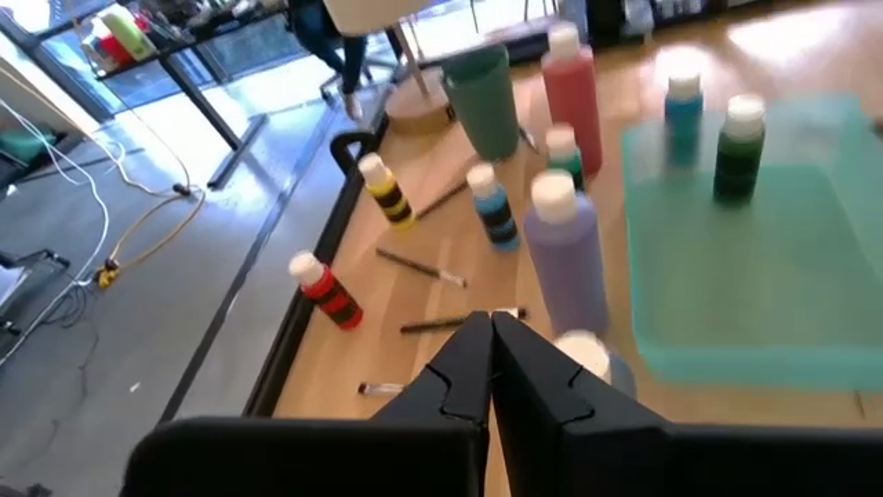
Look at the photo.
Prompt: In a copy of this image mirrored left-to-right, is the yellow striped bottle @ (381, 185) to the right or left of the small green bottle @ (562, 159)?
Response: right

Prompt: As the camera sees it, on which side, right or left, is the small green bottle @ (562, 159) free to be touched without a sideways swipe also catching the yellow striped bottle @ (381, 185)?
Response: right

